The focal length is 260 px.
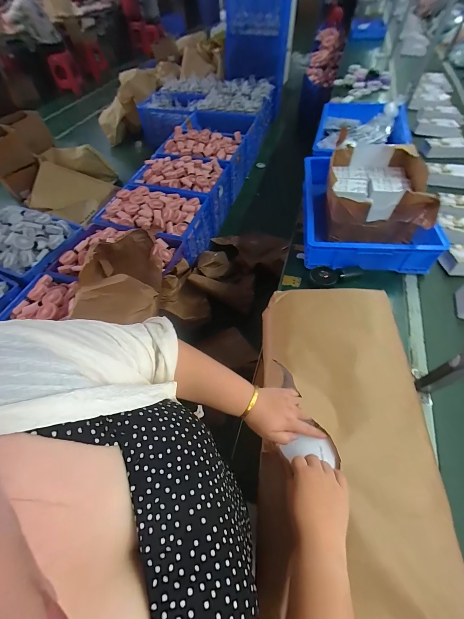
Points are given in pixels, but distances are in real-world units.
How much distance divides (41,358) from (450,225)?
1192 millimetres

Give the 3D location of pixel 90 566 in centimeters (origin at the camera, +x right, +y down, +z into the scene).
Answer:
(-9.9, 18.0, 18.3)

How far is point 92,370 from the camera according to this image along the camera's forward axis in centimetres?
26.8

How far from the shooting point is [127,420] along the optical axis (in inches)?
10.71

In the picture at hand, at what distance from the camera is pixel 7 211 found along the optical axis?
132.8cm

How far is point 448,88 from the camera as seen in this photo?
5.135 ft

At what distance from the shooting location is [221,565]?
0.23 m

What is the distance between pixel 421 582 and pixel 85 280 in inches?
53.75

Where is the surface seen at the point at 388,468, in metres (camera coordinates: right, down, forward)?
(0.261, 0.266, 0.436)

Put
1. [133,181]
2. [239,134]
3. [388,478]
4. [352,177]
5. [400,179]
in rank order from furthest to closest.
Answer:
[239,134] > [133,181] > [352,177] > [400,179] > [388,478]

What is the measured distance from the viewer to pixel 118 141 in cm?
231.8

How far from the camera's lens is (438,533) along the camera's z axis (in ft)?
1.27

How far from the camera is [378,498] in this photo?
0.42 metres

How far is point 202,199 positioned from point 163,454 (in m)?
1.62

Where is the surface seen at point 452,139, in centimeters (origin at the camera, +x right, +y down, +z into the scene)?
(98.9, -76.3, 117.3)

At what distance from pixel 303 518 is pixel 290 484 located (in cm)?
4.9

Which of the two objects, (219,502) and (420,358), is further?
(420,358)

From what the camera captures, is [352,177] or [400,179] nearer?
[400,179]

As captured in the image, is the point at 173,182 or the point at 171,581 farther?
the point at 173,182

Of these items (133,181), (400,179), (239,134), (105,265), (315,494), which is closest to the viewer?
(315,494)

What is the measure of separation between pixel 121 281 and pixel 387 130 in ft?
4.71

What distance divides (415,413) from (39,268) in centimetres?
156.3

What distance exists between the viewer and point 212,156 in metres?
1.83
